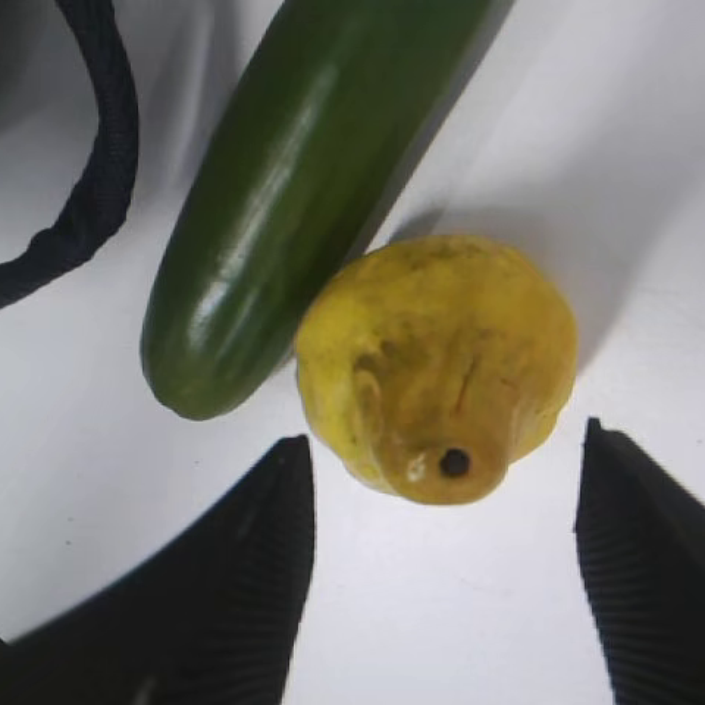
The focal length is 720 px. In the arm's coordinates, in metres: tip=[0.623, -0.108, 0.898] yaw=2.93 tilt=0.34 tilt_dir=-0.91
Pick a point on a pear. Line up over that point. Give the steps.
Pear: pixel (439, 367)
Going straight down, the gripper lands at: (467, 442)
Gap right in the image ≈ -0.008 m
Gap up in the image ≈ 0.010 m
Image right, in the arm's axes = (cos(yaw), sin(yaw)) = (cos(2.93), sin(2.93)) = (-0.978, 0.210)
Image up, in the arm's axes = (-sin(yaw), cos(yaw)) = (-0.210, -0.978)
Move = gap right × image right + gap up × image up = -0.008 × (-0.978, 0.210) + 0.010 × (-0.210, -0.978) = (0.006, -0.011) m
New position = tip + move = (0.623, -0.108) + (0.006, -0.011) = (0.629, -0.119) m
Length of the move = √(0.006² + (-0.011)²) = 0.013 m
Lined up before moving (within 0.02 m)? 0.013 < 0.02, so yes
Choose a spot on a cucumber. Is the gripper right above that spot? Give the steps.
Cucumber: pixel (297, 191)
Going straight down, the gripper lands at: (467, 442)
Gap right in the image ≈ -0.056 m
Gap up in the image ≈ 0.044 m
Image right, in the arm's axes = (cos(yaw), sin(yaw)) = (cos(2.93), sin(2.93)) = (-0.978, 0.210)
Image up, in the arm's axes = (-sin(yaw), cos(yaw)) = (-0.210, -0.978)
Move = gap right × image right + gap up × image up = -0.056 × (-0.978, 0.210) + 0.044 × (-0.210, -0.978) = (0.046, -0.055) m
New position = tip + move = (0.623, -0.108) + (0.046, -0.055) = (0.669, -0.163) m
Length of the move = √(0.046² + (-0.055)²) = 0.072 m
Lined up (within 0.02 m)? 0.072 ≥ 0.02, so no
